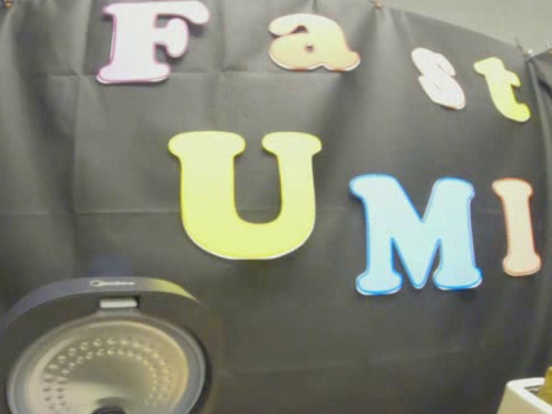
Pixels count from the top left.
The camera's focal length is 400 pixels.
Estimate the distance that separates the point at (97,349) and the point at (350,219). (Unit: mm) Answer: 709 mm.
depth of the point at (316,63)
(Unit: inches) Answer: 41.4 in.
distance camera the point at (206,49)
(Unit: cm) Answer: 100.3 cm.
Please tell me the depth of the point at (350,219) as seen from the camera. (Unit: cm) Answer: 92.5 cm.
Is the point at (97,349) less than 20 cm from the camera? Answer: Nope.
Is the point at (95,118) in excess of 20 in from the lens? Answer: Yep.
